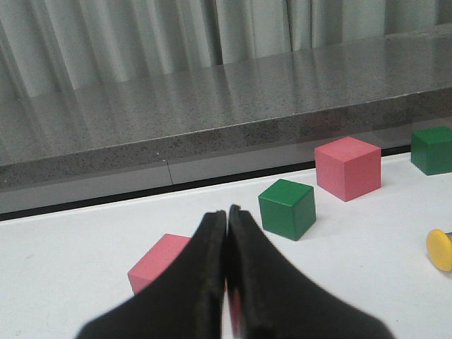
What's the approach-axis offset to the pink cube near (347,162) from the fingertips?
About 30.7 cm.
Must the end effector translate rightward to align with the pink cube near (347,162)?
Yes
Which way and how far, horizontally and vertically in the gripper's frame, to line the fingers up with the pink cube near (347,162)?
Right: 15.7 cm / down: 8.9 cm.
